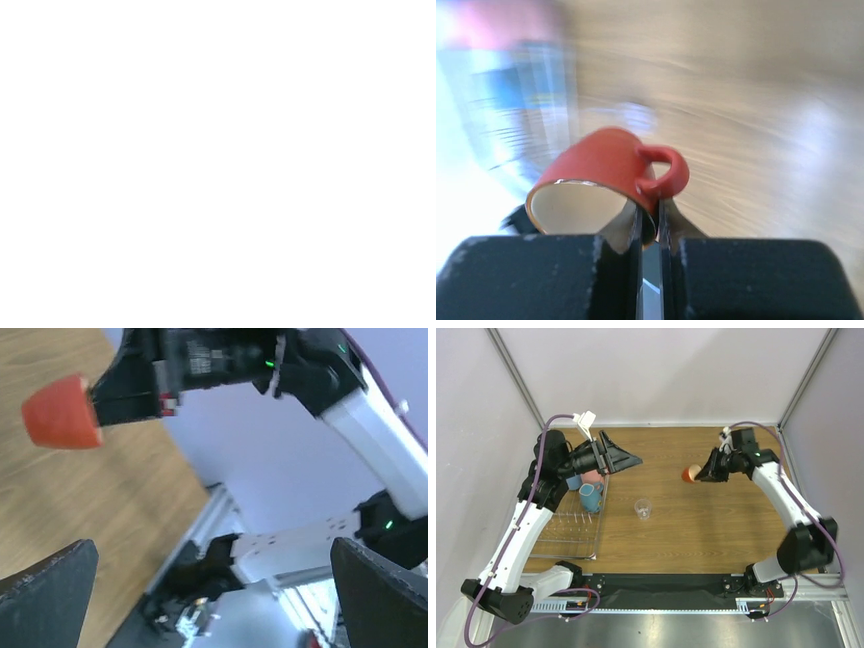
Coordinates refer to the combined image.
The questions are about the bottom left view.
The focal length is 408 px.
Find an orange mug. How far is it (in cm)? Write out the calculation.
Position in the image: (63, 412)
Edge pixels: (25, 427), (92, 409)
Size in the image = sqrt((92 - 25)**2 + (427 - 409)**2) = 69 px
Physical size ~ 6.4 cm
Depth = focal length * physical size / size in the image = 408 * 6.4 / 69 = 37.8 cm
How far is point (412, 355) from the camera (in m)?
0.691
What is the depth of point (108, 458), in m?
0.697
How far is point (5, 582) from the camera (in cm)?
10.1
